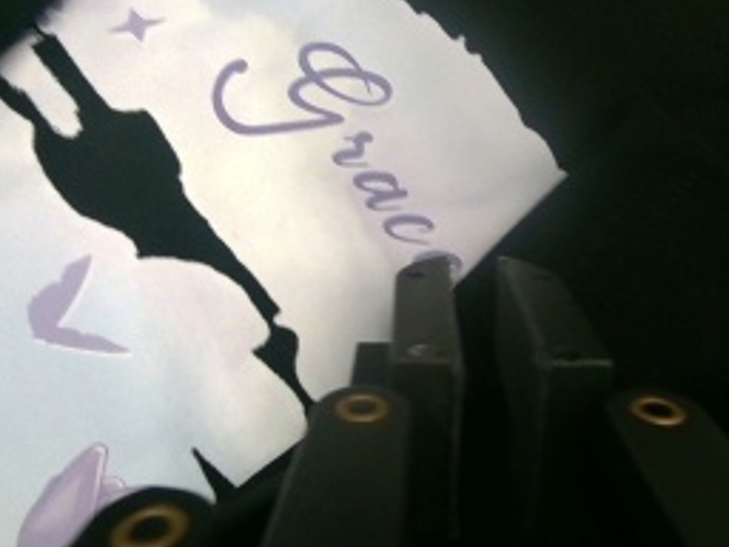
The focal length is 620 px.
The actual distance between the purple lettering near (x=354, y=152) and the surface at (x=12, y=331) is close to 68 mm.
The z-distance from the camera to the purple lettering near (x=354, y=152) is 118 mm.
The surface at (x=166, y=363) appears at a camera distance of 111 mm.
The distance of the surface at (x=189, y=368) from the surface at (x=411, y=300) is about 47 mm.
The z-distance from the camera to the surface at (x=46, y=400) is 109 mm.
